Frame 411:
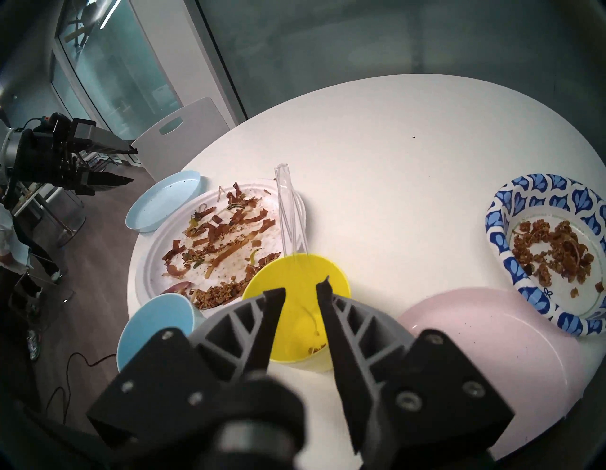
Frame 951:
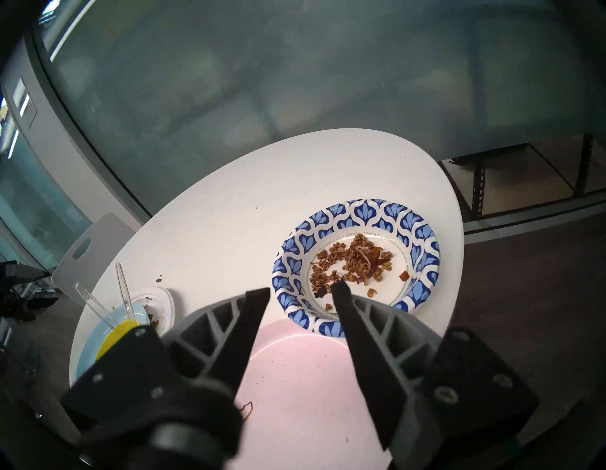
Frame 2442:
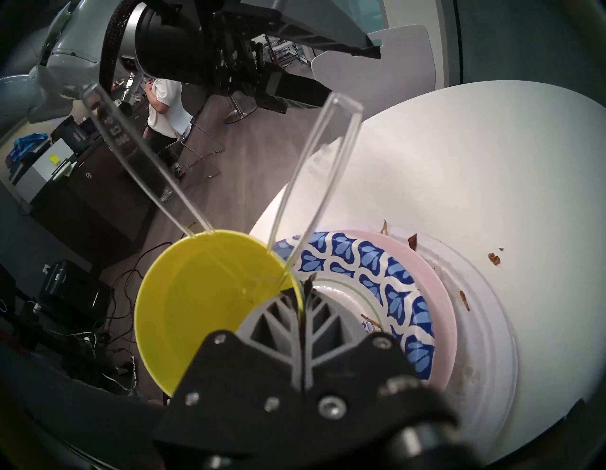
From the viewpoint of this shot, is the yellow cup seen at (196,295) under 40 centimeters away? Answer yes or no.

Yes.

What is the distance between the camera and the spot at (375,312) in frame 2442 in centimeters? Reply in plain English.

The photo places the spot at (375,312) in frame 2442 at a depth of 19.0 centimeters.

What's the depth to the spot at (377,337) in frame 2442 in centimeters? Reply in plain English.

The distance between the lens and the spot at (377,337) in frame 2442 is 7.8 centimeters.

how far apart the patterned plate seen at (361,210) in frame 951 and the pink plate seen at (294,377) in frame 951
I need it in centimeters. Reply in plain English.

The Euclidean distance from the patterned plate seen at (361,210) in frame 951 to the pink plate seen at (294,377) in frame 951 measures 20.8 centimeters.

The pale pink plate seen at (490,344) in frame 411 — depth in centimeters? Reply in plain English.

Seen from the camera, the pale pink plate seen at (490,344) in frame 411 lies at a depth of 15.4 centimeters.

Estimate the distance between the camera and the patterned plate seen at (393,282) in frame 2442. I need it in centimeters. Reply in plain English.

The photo places the patterned plate seen at (393,282) in frame 2442 at a depth of 16.3 centimeters.

